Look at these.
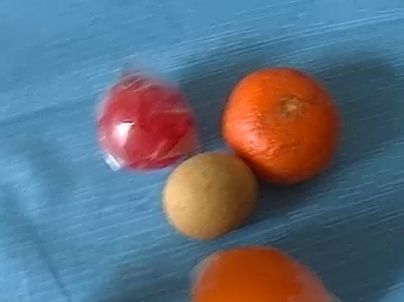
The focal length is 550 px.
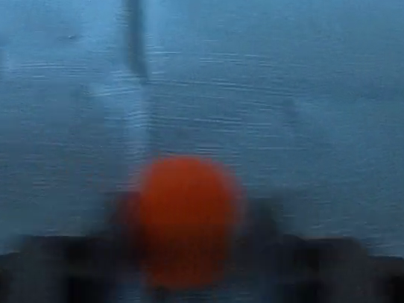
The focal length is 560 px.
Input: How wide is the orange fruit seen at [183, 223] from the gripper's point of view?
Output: 2.8 cm.
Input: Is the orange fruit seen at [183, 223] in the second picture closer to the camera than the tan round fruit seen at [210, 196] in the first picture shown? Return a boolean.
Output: True
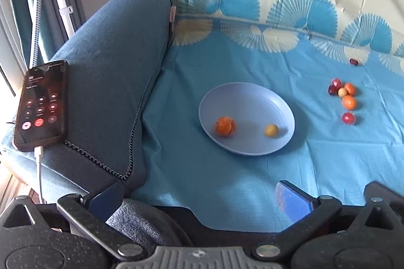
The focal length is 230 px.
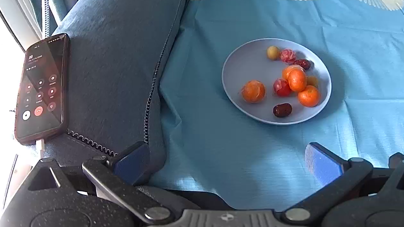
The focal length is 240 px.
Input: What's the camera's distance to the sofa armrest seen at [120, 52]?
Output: 32.1 cm.
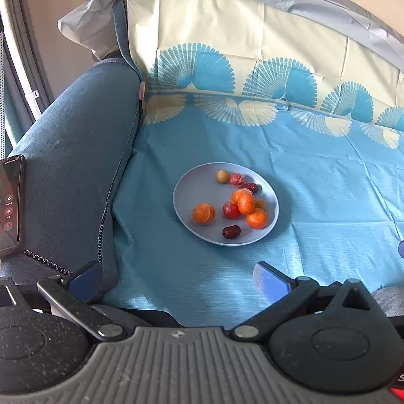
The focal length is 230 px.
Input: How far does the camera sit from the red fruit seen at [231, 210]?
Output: 40.6 cm.
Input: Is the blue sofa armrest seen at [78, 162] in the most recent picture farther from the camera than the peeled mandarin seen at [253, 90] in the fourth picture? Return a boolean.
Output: False
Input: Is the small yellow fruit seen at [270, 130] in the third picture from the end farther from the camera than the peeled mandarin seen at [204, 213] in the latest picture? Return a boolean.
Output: True
